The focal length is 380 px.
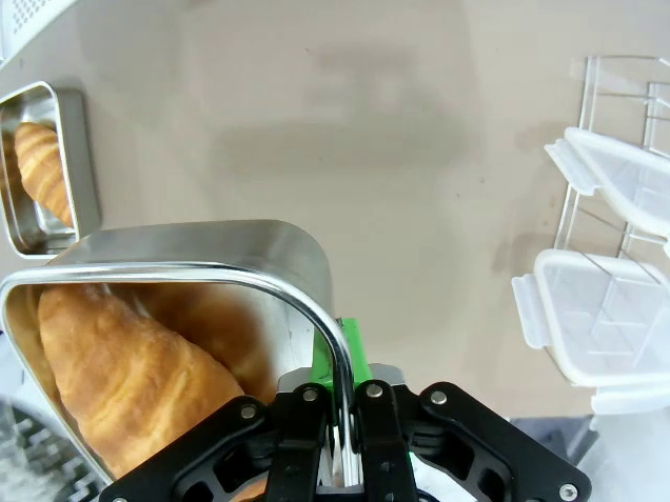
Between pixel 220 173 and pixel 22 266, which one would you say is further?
pixel 22 266

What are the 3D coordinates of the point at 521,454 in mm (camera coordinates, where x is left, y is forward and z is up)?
(-45, 75, -48)

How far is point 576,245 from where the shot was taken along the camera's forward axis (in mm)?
346

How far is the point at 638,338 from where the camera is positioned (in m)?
0.258

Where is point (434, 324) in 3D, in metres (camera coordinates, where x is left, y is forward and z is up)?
(-0.105, 0.392, -0.078)

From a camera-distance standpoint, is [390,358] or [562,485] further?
[390,358]

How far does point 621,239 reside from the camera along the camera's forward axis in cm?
33.9

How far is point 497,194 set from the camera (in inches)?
13.21

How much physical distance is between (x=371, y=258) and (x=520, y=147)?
178 mm

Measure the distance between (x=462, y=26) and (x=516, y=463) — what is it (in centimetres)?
32.9

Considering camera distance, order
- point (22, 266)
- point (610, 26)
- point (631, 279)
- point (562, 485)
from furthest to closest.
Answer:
point (22, 266) > point (631, 279) > point (610, 26) > point (562, 485)

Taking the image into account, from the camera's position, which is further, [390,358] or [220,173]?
[390,358]

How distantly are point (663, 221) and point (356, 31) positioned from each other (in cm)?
27.8

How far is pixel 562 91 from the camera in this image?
0.960 ft

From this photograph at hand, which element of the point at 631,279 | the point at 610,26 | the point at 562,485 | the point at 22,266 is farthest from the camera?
the point at 22,266

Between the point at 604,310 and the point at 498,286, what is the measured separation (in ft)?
0.382

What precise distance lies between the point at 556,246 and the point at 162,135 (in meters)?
0.407

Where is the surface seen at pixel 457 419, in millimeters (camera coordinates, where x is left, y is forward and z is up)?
(-32, 90, -44)

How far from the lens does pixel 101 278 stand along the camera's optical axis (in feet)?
0.348

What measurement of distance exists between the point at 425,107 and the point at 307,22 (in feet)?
0.416

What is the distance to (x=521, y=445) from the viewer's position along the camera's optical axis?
0.254 feet

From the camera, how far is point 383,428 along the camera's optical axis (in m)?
0.087

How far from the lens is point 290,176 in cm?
34.2
